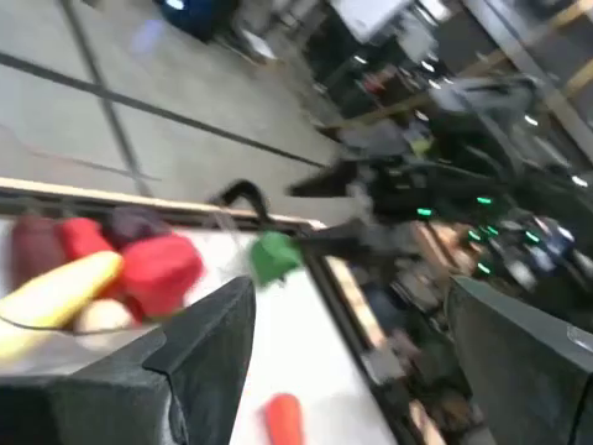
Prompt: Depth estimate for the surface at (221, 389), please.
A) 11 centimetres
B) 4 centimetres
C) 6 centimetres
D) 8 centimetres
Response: D)

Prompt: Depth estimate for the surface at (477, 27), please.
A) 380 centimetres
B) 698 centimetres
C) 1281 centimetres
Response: A)

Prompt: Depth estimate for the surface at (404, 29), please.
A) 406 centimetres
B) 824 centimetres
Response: A)

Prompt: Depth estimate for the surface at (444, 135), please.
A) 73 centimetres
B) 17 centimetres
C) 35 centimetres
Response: C)

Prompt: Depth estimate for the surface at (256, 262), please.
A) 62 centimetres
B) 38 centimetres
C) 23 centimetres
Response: A)

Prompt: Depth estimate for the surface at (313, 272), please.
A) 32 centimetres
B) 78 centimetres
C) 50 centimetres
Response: B)

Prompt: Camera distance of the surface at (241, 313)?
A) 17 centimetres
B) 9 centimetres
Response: B)

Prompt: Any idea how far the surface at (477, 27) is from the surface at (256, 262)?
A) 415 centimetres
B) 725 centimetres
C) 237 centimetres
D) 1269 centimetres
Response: A)

